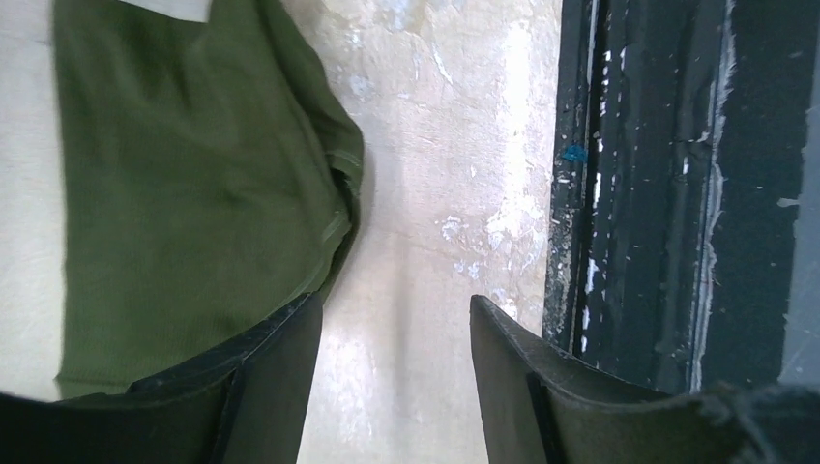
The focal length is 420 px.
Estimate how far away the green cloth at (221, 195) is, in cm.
21.1
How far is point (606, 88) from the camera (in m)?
0.218
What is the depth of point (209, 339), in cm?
21.0
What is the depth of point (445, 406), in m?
0.224
